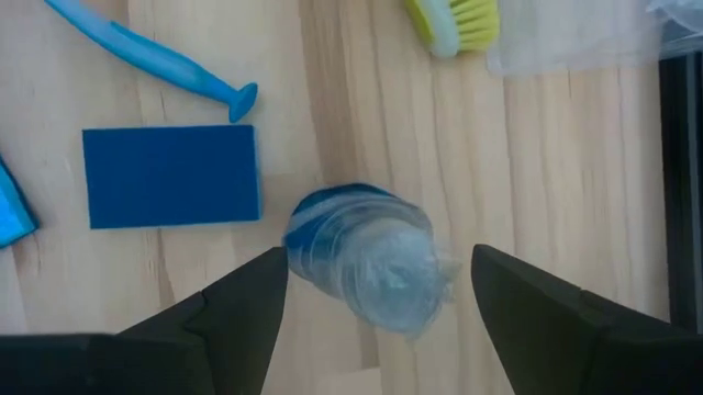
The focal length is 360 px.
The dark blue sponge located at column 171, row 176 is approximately 6.2 centimetres in width.
